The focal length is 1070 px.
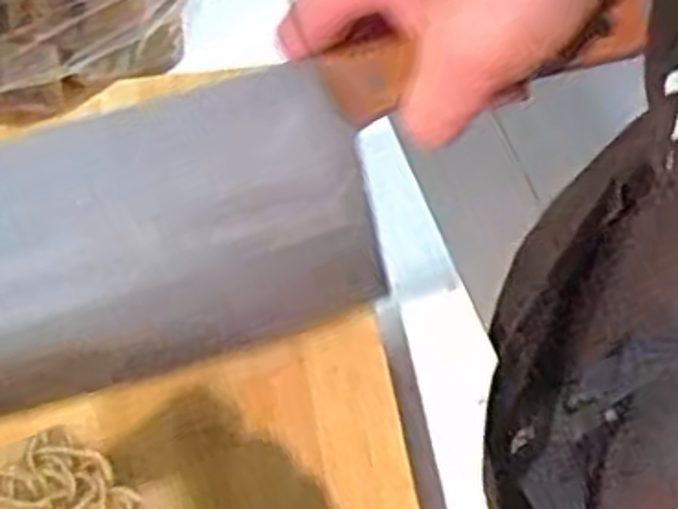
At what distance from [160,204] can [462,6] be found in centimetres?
12.6

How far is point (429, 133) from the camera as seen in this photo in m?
0.364

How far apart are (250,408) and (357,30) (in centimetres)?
17.6

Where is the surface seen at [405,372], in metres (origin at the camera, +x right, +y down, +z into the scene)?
(0.029, 0.052, 0.472)

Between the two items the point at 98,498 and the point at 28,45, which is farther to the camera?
the point at 28,45

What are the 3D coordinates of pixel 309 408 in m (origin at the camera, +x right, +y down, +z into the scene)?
(-0.013, 0.066, 0.459)

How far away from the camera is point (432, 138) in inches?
14.39

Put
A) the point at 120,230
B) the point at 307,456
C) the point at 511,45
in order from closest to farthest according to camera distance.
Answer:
the point at 511,45
the point at 120,230
the point at 307,456

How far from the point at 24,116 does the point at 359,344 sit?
0.669 ft

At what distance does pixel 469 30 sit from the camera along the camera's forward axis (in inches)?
13.67

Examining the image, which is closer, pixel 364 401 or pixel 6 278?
pixel 6 278

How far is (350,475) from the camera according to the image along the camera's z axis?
0.450 meters

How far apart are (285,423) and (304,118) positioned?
0.145 metres

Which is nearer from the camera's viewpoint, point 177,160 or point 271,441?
point 177,160

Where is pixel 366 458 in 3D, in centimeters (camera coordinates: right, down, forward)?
(1.1, 8.6, 45.2)

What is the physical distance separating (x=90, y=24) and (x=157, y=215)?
171mm

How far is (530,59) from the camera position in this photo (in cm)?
35.1

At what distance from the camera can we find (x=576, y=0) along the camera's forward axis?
0.346 metres

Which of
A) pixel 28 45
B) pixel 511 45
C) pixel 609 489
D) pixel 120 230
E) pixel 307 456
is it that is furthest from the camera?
pixel 28 45

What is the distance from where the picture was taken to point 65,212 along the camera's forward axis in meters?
0.374

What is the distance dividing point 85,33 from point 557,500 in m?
0.320

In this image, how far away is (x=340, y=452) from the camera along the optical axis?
1.485ft

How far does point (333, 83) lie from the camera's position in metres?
0.372
